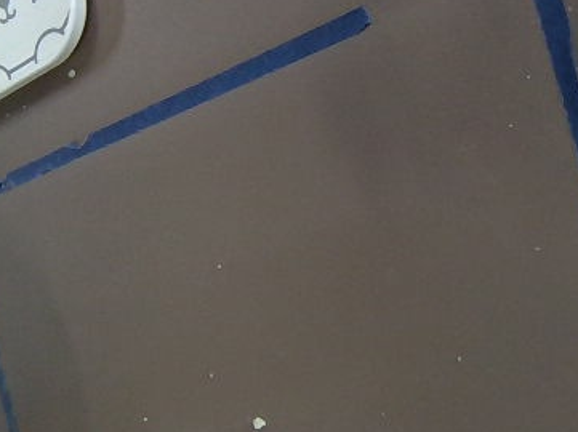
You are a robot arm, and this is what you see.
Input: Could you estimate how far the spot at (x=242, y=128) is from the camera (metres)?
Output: 0.347 metres
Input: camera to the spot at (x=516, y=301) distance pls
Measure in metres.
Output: 0.277 metres
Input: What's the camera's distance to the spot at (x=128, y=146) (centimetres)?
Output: 39.5 centimetres
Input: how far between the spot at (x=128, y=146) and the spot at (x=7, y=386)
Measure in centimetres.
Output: 19.6 centimetres
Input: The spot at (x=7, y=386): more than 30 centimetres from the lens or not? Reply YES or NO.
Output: YES
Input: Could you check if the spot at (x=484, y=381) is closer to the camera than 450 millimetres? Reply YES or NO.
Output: YES
